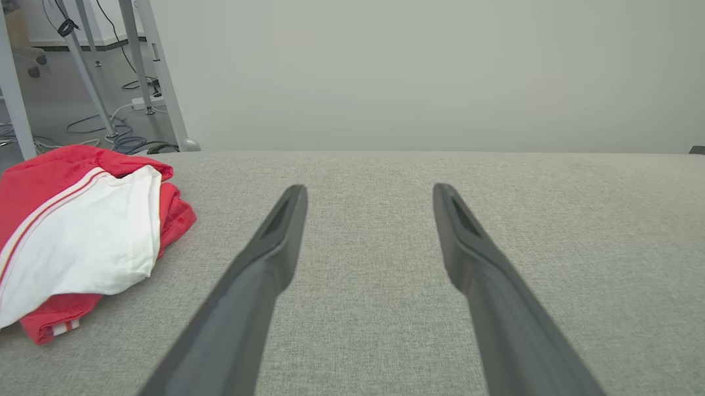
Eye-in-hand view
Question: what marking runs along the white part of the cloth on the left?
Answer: it has thin red stripes running along it.

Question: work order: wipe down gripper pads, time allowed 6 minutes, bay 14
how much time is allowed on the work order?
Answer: 6 minutes

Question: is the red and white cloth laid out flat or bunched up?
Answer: bunched up

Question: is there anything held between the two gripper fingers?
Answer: no, nothing there

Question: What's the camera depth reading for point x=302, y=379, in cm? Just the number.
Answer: 21.1

